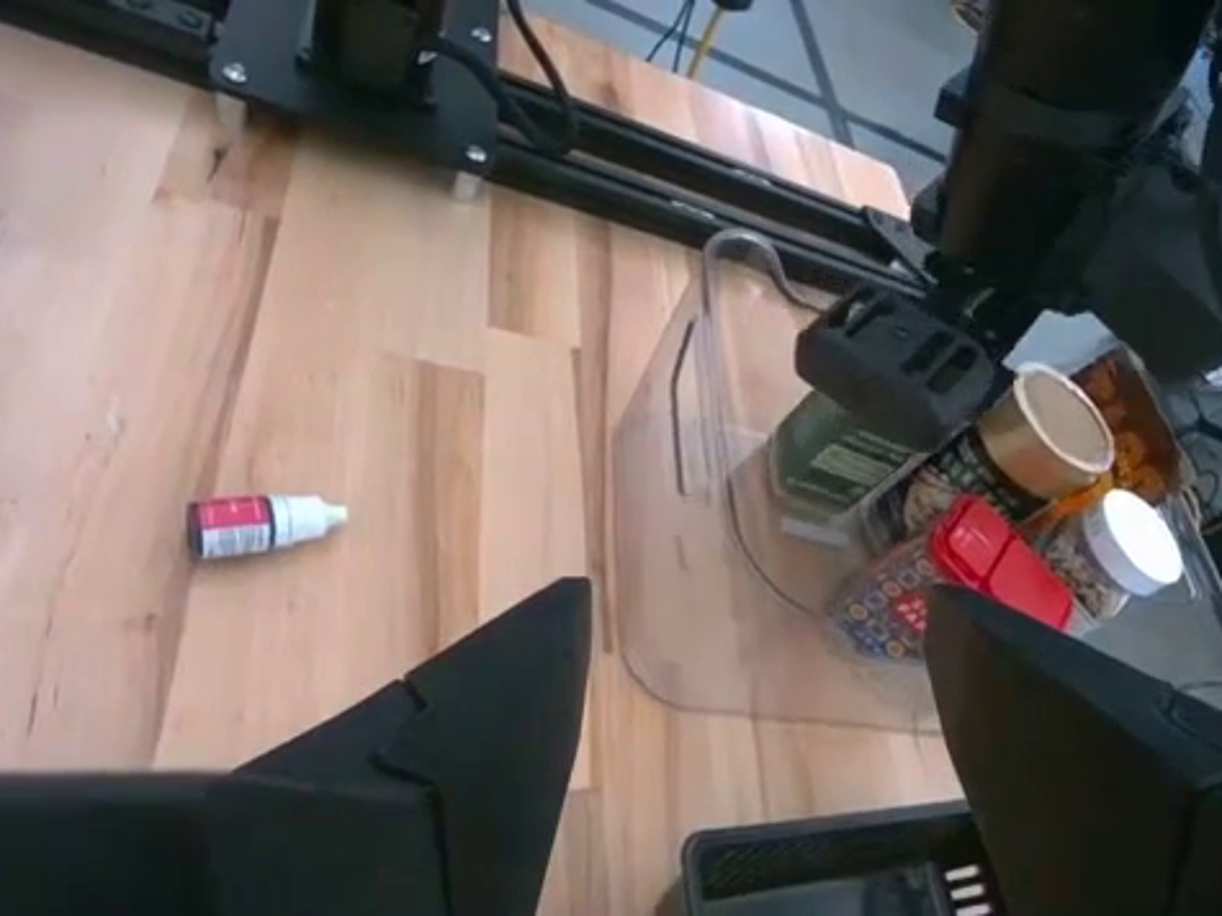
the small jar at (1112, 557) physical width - 5.1 cm
